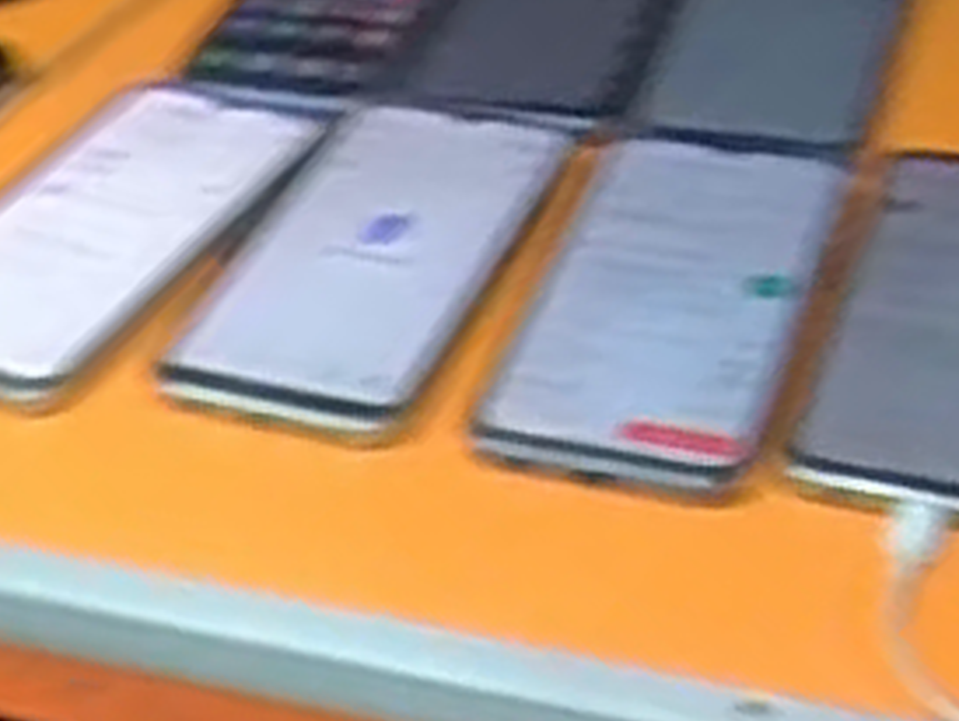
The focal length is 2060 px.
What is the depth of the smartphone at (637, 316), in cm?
60.5
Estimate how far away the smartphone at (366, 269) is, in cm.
63.6
